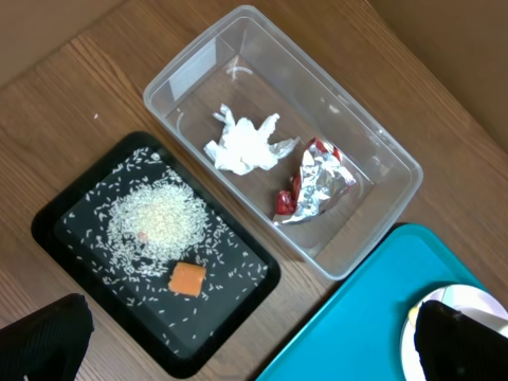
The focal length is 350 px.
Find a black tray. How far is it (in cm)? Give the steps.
Location: (181, 340)
Edge pixels: (81, 176), (236, 330)
Span in the image = √((236 - 81)² + (330 - 176)²) = 218 px
Physical span ≈ 27.7 cm
Depth = focal length · physical span / span in the image = 350 · 27.7 / 218 = 44.5 cm
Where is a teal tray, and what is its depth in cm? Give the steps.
Location: (343, 348)
Edge pixels: (334, 295), (399, 355)
Span in the image = √((399 - 334)² + (355 - 295)²) = 88 px
Physical span ≈ 12.8 cm
Depth = focal length · physical span / span in the image = 350 · 12.8 / 88 = 50.9 cm
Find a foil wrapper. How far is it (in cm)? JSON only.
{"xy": [322, 181], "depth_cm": 44.8}
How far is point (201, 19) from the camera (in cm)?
51.6
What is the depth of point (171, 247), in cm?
45.9
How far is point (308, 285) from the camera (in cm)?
48.3
